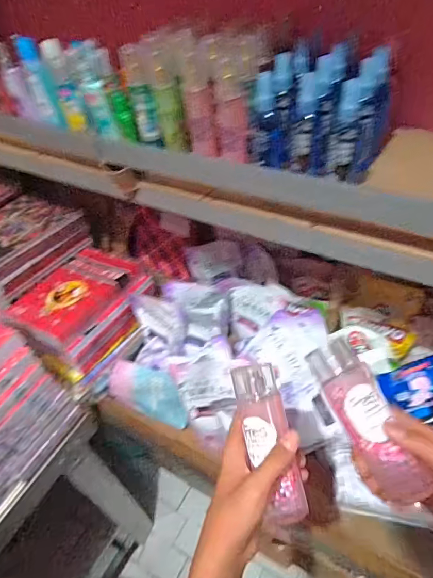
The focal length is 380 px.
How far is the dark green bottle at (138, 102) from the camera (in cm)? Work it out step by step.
Edges: (126, 44), (153, 145)
True size ≈ 16.5 cm
Size in the image = √((153 − 126)² + (145 − 44)²) = 105 px
Depth = focal length × true size / size in the image = 380 × 16.5 / 105 = 59.7 cm
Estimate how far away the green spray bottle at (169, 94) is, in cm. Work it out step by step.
Edges: (154, 37), (178, 151)
True size ≈ 17.9 cm
Size in the image = √((178 − 154)² + (151 − 37)²) = 116 px
Depth = focal length × true size / size in the image = 380 × 17.9 / 116 = 58.6 cm
